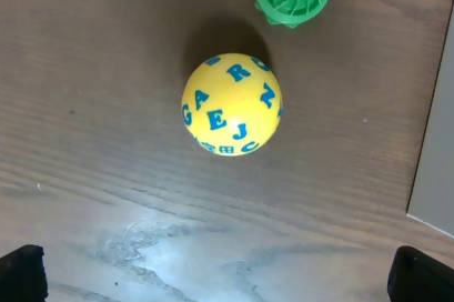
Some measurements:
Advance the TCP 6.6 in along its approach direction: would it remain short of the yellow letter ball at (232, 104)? No.
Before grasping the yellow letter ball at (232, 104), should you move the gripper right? Yes.
